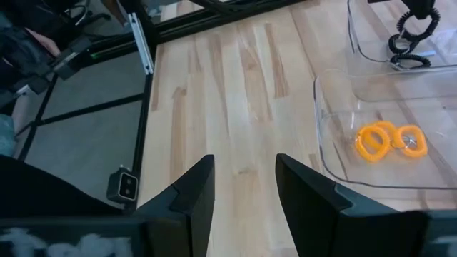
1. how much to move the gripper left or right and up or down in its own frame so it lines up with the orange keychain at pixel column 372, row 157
Right by 20.8 cm, down by 11.0 cm.
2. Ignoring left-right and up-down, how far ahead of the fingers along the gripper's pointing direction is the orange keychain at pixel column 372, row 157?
Around 21.5 cm.
